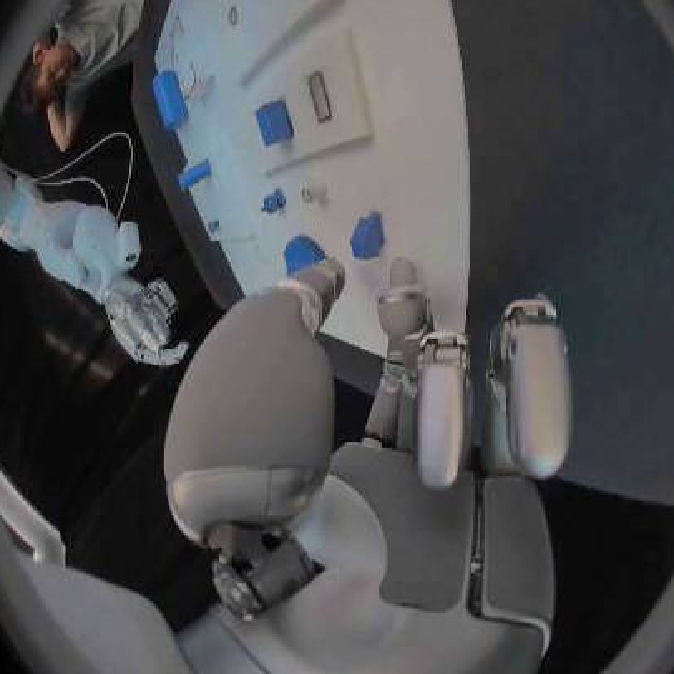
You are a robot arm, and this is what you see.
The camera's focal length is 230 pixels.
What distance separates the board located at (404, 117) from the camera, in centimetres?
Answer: About 8.8 cm from the camera.
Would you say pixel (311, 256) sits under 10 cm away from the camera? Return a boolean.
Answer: false
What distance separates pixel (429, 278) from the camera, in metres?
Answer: It's about 0.138 m away.
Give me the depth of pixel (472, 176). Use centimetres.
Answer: Depth: 8.6 cm.
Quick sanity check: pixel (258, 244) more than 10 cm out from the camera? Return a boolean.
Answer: true
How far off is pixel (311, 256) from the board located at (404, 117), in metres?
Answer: About 0.117 m.
